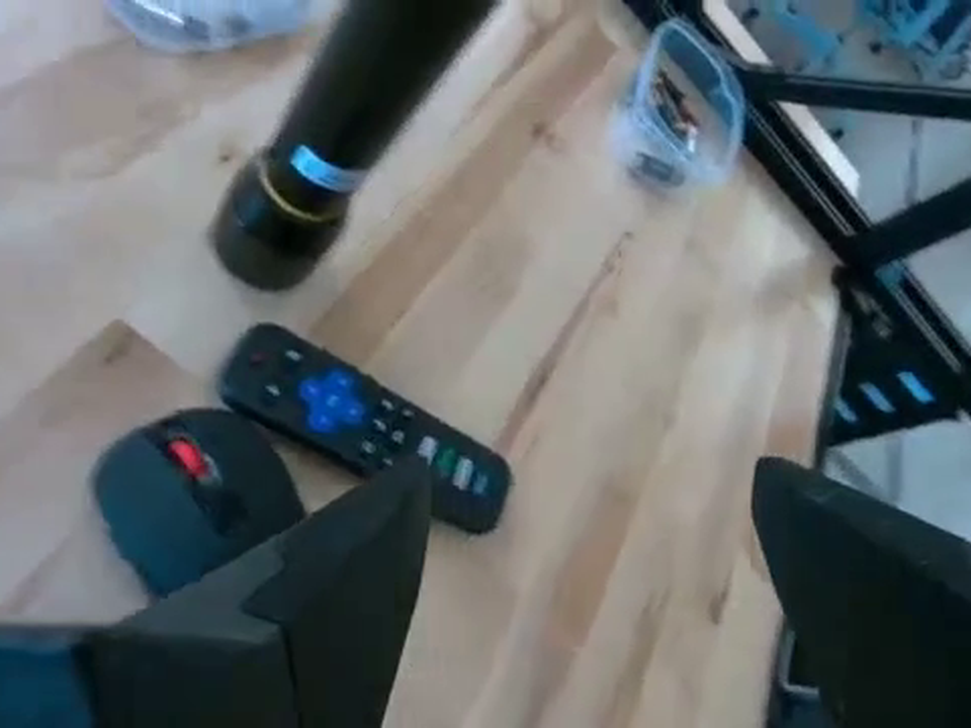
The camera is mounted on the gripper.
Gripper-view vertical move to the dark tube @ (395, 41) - up
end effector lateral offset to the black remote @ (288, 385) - left by 0.112 m
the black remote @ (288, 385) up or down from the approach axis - down
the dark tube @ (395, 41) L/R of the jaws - left
